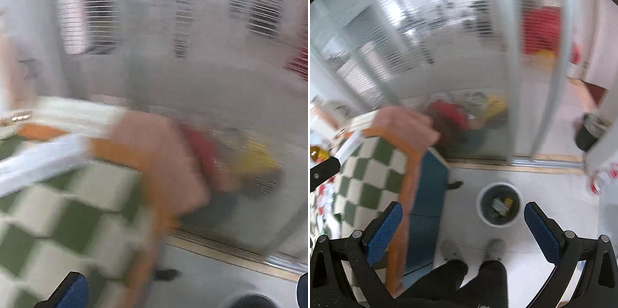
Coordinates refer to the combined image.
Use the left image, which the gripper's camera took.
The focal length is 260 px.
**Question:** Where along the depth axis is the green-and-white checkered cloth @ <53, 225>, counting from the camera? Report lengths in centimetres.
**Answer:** I'd estimate 32.7 cm.

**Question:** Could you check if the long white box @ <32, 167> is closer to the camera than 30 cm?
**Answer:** no

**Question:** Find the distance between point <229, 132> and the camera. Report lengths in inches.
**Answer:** Point <229, 132> sits about 22.8 in away.

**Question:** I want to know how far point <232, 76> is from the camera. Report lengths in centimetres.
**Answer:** About 47.0 cm from the camera.

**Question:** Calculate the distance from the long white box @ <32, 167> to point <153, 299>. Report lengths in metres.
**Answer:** It's about 0.792 m.

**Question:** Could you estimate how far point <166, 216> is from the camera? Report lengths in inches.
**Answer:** Its depth is about 20.4 in.

